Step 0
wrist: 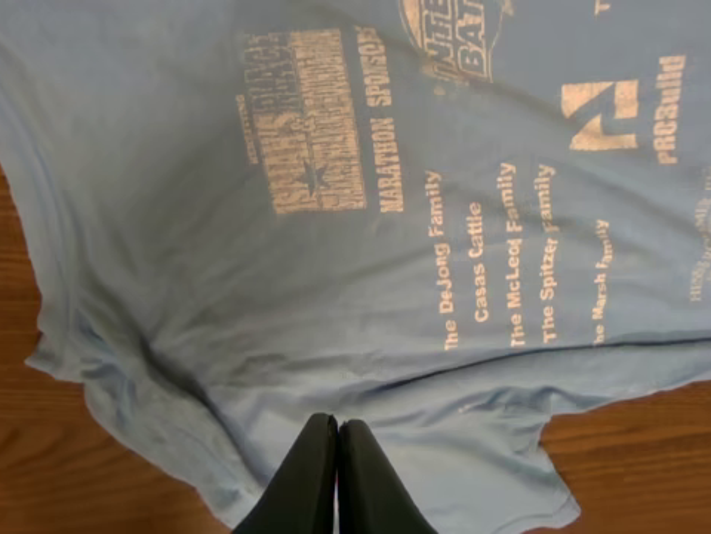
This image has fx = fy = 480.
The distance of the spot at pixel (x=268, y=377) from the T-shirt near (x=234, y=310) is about 4.6 cm.
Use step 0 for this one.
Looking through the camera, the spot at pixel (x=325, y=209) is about 25.6 cm away.
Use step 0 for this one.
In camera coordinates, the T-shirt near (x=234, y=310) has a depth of 26.8 cm.
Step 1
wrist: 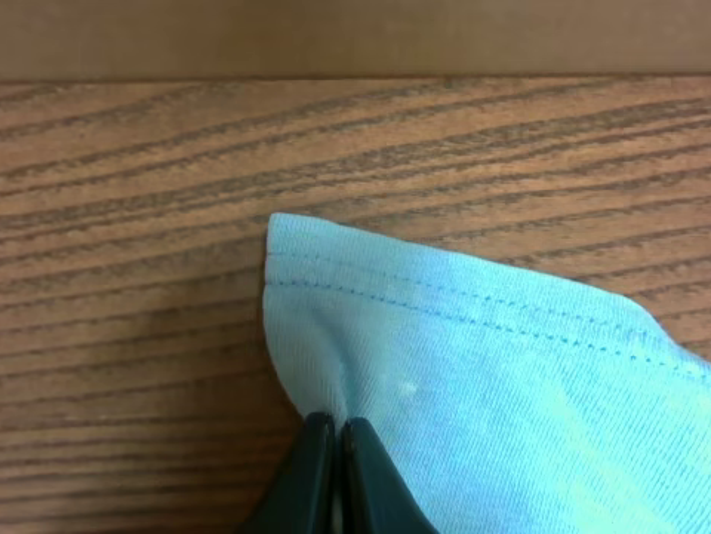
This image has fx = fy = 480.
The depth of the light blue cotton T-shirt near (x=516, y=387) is 10.6 cm.
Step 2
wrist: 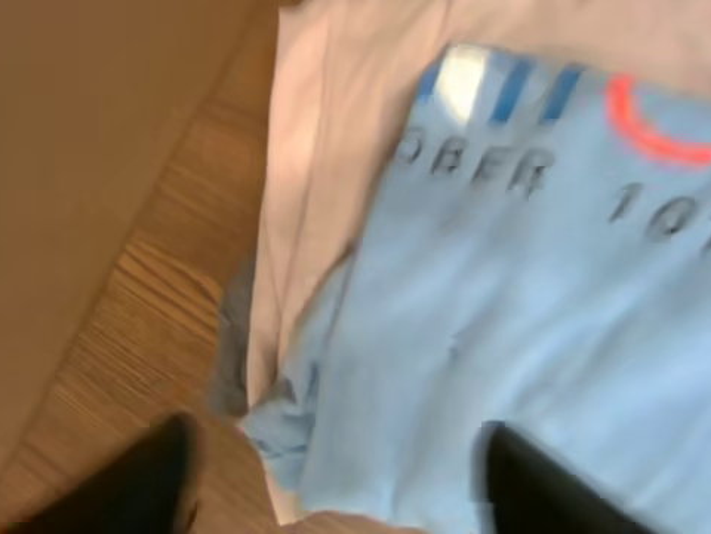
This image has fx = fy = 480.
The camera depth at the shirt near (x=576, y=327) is 19.2 cm.
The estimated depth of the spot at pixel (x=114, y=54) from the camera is 29.1 cm.
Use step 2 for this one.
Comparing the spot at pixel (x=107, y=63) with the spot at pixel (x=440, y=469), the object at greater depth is the spot at pixel (x=107, y=63).
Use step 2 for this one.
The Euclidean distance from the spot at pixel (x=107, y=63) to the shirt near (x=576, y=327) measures 30.0 cm.
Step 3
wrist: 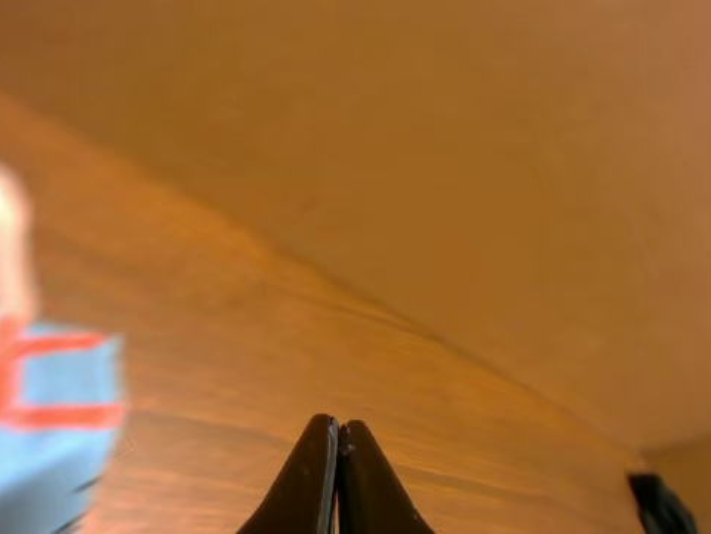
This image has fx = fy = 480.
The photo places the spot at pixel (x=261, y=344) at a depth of 33.6 cm.
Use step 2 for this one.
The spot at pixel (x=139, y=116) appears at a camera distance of 30.1 cm.
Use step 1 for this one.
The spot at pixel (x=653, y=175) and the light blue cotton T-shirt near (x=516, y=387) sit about 6.7 cm from each other.
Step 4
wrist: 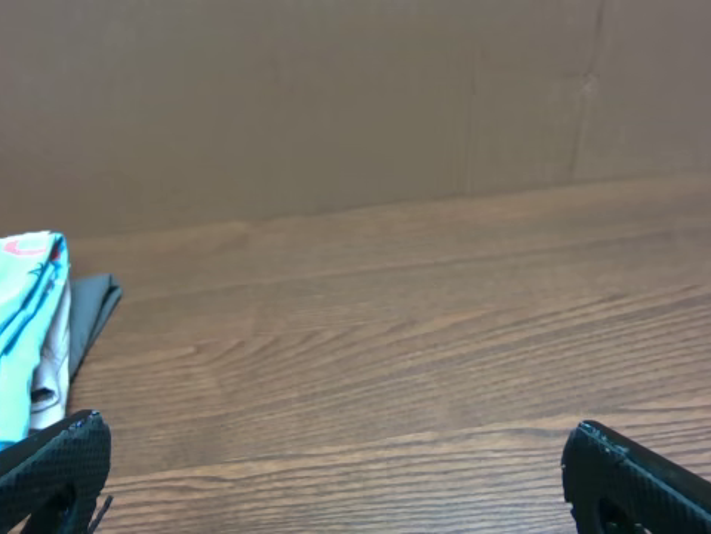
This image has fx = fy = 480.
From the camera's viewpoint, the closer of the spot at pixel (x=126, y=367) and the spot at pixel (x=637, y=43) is the spot at pixel (x=126, y=367).
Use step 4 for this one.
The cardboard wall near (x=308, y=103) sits 54.7 cm from the camera.
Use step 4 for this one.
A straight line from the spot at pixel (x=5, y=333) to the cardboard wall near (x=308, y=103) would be 37.8 cm long.
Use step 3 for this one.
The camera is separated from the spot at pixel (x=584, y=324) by 56.5 cm.
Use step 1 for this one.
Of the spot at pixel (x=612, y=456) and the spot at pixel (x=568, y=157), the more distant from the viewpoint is the spot at pixel (x=568, y=157).
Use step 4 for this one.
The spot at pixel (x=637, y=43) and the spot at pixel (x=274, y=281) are 50.2 cm apart.
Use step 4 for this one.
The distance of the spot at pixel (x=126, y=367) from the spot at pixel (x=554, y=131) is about 55.1 cm.
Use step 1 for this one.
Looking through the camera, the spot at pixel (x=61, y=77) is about 11.9 cm away.
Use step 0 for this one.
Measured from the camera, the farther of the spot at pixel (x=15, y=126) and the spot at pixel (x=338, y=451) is the spot at pixel (x=15, y=126).
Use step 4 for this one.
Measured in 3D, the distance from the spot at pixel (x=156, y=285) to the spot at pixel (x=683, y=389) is 45.5 cm.
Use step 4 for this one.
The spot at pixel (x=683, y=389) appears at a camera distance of 32.5 cm.
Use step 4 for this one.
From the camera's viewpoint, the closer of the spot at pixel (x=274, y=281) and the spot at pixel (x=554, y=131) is the spot at pixel (x=274, y=281).
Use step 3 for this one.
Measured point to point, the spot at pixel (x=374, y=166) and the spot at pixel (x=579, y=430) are 67.6 cm apart.
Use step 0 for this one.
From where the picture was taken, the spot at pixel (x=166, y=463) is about 28.9 cm away.
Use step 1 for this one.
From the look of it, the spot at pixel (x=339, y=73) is 12.4 cm from the camera.
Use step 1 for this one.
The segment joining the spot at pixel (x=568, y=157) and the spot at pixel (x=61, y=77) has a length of 13.0 cm.
